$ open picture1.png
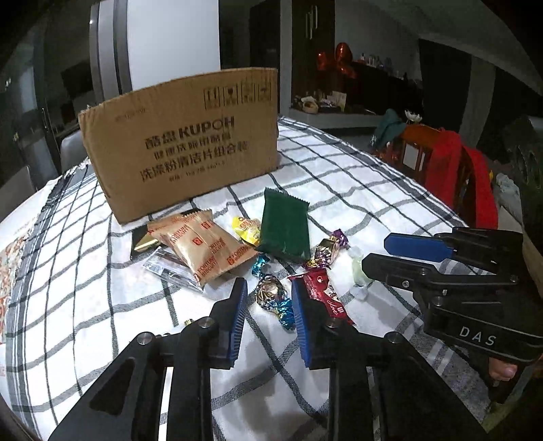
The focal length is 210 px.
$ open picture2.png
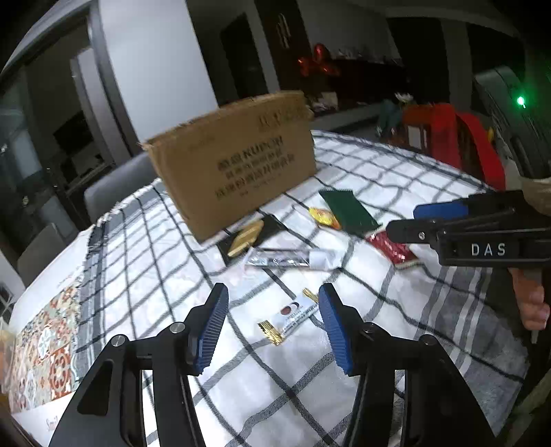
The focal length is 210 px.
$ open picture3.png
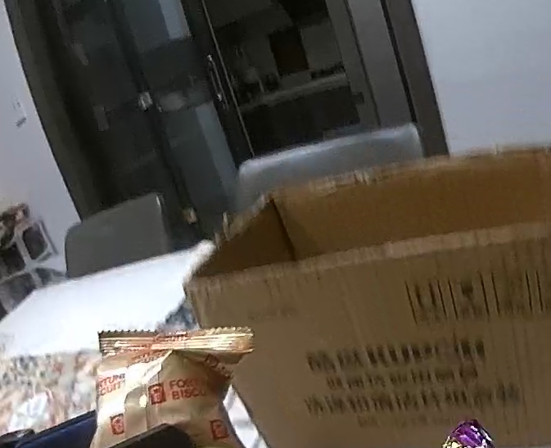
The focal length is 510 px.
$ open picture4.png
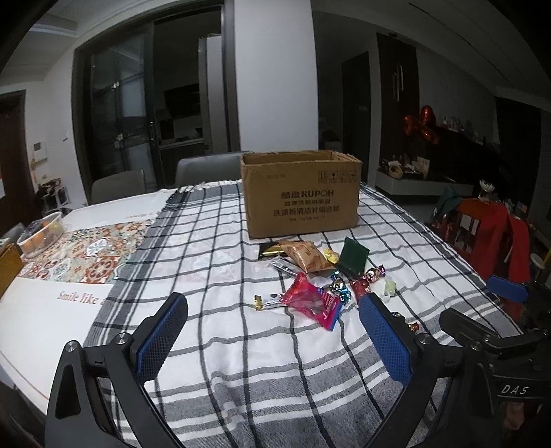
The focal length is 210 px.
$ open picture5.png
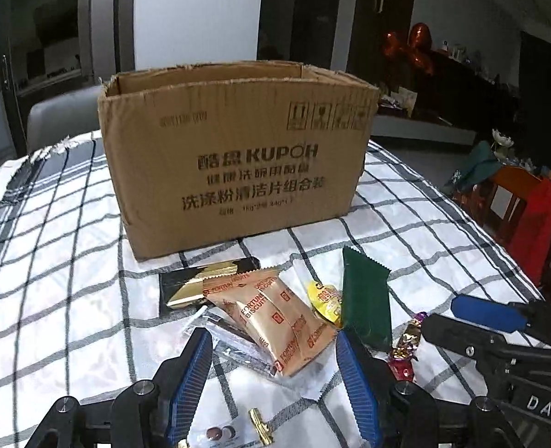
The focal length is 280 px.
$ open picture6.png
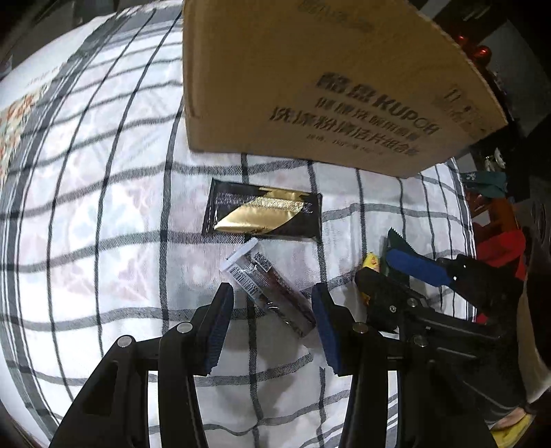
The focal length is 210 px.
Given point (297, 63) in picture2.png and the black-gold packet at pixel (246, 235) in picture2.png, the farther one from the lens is point (297, 63) in picture2.png.
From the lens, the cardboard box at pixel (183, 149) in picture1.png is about 20.6 centimeters away.
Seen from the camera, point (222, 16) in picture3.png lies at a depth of 379.9 centimeters.
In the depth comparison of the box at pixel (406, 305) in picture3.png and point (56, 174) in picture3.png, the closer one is the box at pixel (406, 305) in picture3.png.
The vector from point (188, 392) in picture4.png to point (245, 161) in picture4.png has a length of 46.1 centimeters.
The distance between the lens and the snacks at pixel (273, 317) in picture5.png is 16.4 centimeters.
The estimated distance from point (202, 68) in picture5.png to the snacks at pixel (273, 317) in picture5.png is 27.8 centimeters.
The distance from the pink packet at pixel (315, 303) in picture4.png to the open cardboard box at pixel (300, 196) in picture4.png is 20.9 centimeters.
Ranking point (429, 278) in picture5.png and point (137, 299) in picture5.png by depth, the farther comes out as point (429, 278) in picture5.png.
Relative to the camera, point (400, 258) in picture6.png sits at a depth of 14.5 centimeters.
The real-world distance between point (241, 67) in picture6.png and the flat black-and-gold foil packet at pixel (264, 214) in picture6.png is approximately 9.5 centimeters.
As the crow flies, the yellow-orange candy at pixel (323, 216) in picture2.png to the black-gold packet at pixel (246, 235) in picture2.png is 9.7 centimeters.
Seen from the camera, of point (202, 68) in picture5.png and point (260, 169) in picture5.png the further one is point (202, 68) in picture5.png.
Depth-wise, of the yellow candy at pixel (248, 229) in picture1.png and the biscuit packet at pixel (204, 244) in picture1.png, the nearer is the biscuit packet.
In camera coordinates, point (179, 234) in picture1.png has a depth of 15.1 centimeters.
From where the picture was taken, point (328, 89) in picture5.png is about 20.7 centimeters away.
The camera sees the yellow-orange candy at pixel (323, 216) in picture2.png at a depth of 24.3 centimeters.
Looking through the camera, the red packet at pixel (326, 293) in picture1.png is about 14.0 centimeters away.
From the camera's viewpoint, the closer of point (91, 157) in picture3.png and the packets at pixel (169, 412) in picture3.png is the packets at pixel (169, 412) in picture3.png.
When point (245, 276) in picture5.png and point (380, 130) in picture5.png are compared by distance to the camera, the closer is point (245, 276) in picture5.png.
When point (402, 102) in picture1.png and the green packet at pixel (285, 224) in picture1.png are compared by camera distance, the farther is point (402, 102) in picture1.png.
